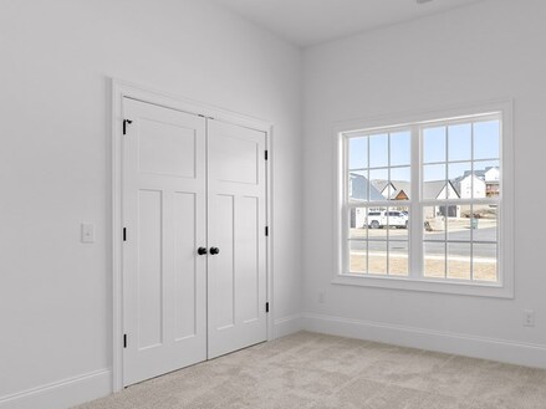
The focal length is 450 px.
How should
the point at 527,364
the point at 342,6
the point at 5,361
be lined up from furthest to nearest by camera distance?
the point at 342,6, the point at 527,364, the point at 5,361

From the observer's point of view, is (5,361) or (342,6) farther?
(342,6)

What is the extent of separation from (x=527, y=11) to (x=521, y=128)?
971mm

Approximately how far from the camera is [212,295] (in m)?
3.96

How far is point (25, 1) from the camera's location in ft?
9.61

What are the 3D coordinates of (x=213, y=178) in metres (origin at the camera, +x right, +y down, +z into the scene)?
(-0.51, -0.22, 4.01)

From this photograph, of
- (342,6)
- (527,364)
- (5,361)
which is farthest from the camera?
(342,6)

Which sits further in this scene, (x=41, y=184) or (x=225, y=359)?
(x=225, y=359)

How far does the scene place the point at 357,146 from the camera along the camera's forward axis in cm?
478

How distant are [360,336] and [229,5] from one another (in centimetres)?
339

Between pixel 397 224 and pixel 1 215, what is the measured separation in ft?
10.7

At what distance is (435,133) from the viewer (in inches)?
166

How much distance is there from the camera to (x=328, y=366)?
3635 mm

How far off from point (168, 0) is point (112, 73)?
2.82ft

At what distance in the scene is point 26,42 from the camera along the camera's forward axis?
2.92m

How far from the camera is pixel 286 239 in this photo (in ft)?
15.8

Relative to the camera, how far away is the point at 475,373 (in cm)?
334

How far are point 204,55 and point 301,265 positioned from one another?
2.35 metres

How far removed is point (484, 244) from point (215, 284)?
7.97ft

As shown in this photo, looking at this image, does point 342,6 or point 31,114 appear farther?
point 342,6

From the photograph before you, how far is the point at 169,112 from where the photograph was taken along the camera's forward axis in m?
3.69

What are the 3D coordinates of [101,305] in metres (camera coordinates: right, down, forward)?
(-1.17, 0.70, 3.22)

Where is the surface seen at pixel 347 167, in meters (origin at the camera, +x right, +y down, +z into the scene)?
(0.81, -0.40, 4.84)
